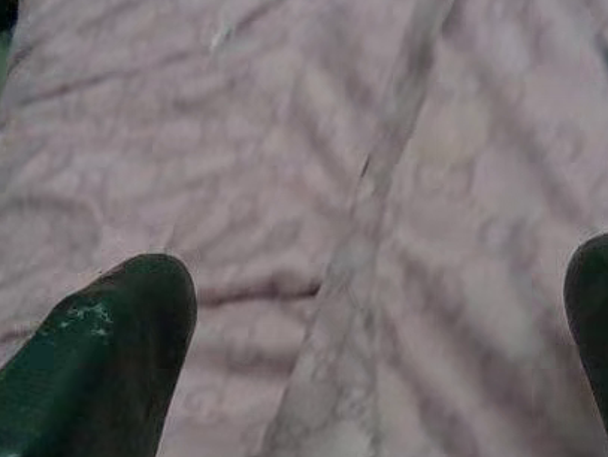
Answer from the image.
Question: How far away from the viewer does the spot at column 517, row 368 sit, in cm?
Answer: 13.0 cm

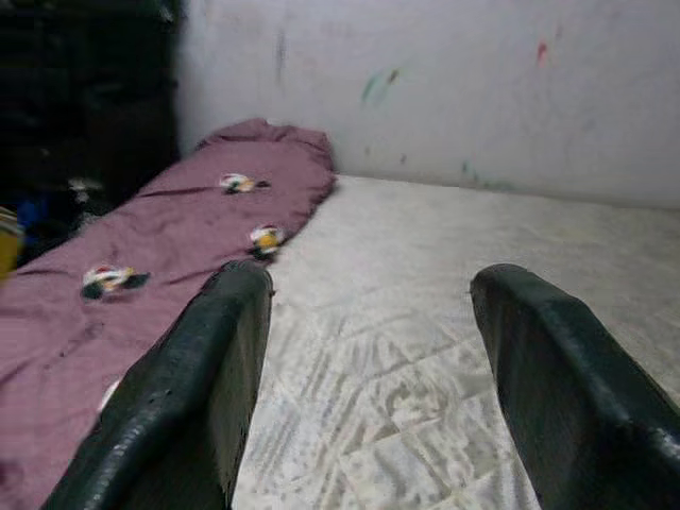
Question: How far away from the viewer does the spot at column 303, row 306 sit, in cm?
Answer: 77.1 cm

